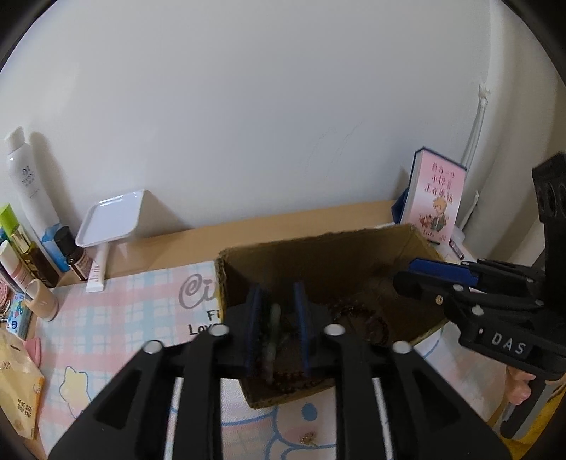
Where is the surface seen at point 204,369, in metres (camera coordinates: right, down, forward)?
(-0.024, 0.041, 0.056)

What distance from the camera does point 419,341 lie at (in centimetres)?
9.8

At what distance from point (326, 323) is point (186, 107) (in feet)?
0.88

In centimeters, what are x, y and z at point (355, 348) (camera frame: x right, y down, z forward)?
(2.6, 3.9, 6.6)

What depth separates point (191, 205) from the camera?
0.31 meters

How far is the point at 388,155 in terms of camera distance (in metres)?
0.37

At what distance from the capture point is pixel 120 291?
0.22 metres

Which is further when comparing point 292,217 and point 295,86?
point 292,217

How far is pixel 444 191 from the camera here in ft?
0.95

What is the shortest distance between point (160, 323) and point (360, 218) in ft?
1.16

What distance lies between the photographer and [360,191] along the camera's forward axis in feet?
1.34

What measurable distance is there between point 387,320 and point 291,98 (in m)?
0.30

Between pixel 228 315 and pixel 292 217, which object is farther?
pixel 292 217

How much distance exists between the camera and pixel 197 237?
309 millimetres

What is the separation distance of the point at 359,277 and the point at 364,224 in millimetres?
176

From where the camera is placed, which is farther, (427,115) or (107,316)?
(427,115)

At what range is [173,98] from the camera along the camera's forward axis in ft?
0.65
